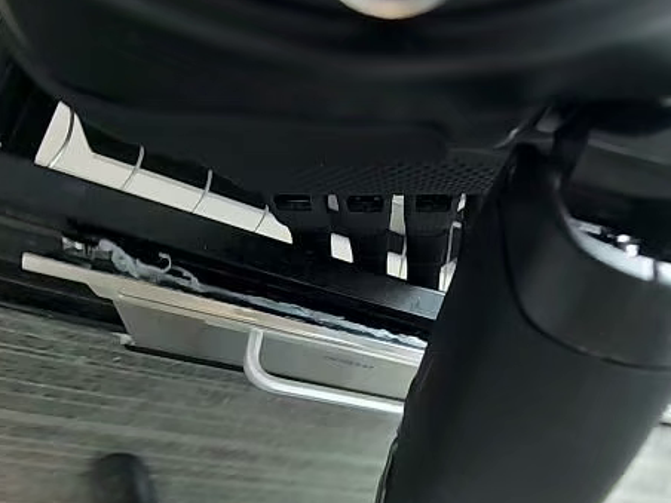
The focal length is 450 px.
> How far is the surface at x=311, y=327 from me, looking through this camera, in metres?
The camera is 0.170 m from the surface at x=311, y=327.
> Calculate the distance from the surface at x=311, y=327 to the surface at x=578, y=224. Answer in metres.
0.125 m or so.
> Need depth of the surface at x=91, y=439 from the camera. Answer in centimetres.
Approximately 65.3 cm.
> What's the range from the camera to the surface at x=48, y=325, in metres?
0.653 m or so.
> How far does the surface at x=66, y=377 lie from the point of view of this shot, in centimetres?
That's 66.6 cm.
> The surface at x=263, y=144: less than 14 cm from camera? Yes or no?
Yes.
